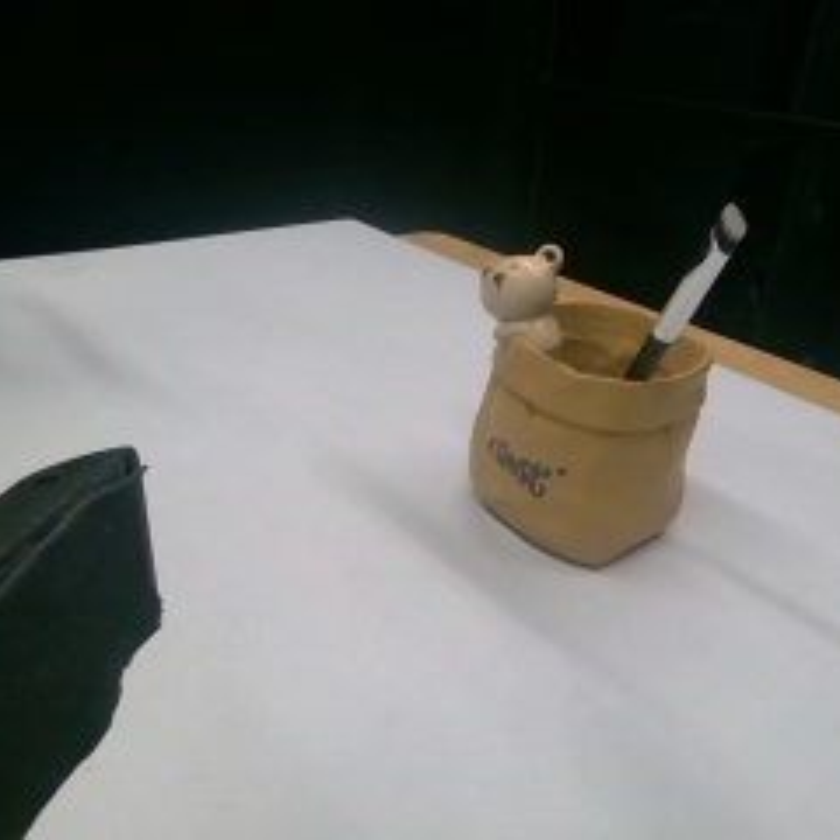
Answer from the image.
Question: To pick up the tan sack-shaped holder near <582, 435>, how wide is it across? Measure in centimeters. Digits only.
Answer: 7.6

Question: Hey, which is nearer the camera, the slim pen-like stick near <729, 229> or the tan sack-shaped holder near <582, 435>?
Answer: slim pen-like stick

